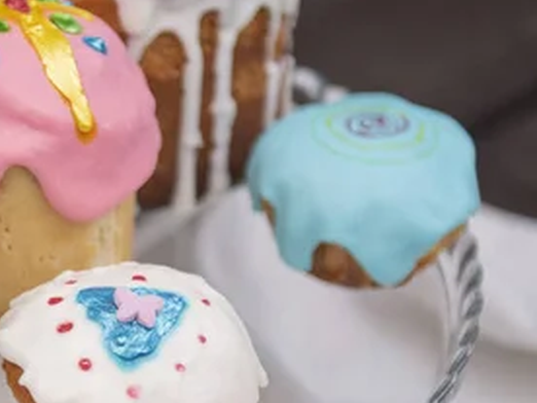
The white iced cupcake sits 784mm from the camera.
The pink iced cake at x=20, y=150 lies at a distance from the white iced cupcake at x=127, y=370 of about 83mm.
The range from the camera to the pink iced cake at x=20, y=150 is 830mm.
